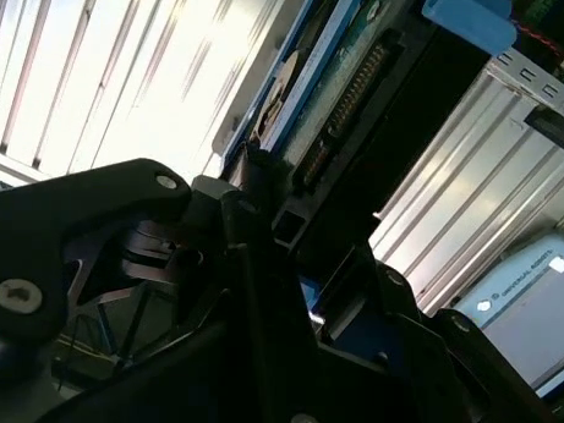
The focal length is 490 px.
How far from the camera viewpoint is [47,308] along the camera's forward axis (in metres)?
0.067

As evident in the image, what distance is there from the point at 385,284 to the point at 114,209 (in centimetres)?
6.8

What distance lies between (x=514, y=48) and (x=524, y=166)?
26.6 centimetres

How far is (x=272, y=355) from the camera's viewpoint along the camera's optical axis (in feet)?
0.243

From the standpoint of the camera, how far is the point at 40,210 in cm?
8.3

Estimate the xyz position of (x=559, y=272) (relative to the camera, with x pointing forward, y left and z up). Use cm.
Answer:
(61.2, -34.7, -7.6)

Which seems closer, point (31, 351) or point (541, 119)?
point (31, 351)

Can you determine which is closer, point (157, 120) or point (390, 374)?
point (390, 374)

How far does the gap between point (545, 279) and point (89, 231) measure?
0.648m

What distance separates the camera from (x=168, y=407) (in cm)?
6.6

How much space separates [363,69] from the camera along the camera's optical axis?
0.121 meters

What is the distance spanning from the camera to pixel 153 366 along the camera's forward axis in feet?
0.233

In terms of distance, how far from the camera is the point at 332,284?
0.134 metres

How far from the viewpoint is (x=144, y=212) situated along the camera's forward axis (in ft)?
0.328

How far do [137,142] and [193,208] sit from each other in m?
0.473

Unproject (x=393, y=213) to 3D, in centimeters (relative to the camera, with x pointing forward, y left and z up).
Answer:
(60.5, -13.7, -0.3)

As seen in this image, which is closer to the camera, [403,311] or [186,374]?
[186,374]

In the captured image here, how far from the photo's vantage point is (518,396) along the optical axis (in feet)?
0.332

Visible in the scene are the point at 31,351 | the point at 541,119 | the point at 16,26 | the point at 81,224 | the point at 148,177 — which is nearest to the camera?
the point at 31,351

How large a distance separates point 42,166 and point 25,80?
0.104m

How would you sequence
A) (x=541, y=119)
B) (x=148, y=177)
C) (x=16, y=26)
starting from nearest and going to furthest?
(x=148, y=177)
(x=541, y=119)
(x=16, y=26)

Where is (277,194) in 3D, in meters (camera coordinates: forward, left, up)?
(0.139, 0.002, 0.005)
